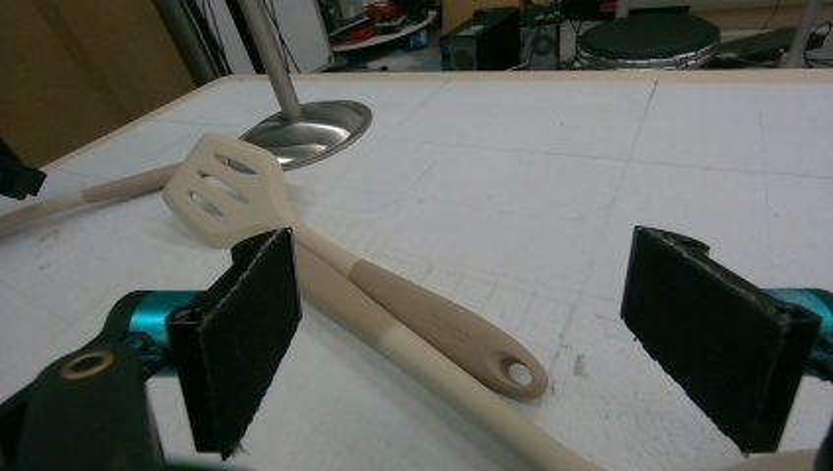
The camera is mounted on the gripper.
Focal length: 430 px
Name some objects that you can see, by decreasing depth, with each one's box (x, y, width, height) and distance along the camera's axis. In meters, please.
black computer tower: [440, 8, 81, 63]; 1.631 m
black computer tower: [521, 4, 43, 67]; 1.599 m
metal stand: [782, 0, 39, 69]; 1.471 m
black round stool: [578, 14, 141, 55]; 1.006 m
metal stand: [240, 0, 131, 171]; 0.400 m
beige kitchen utensil: [0, 165, 179, 71]; 0.385 m
beige slotted spatula: [163, 133, 385, 265]; 0.369 m

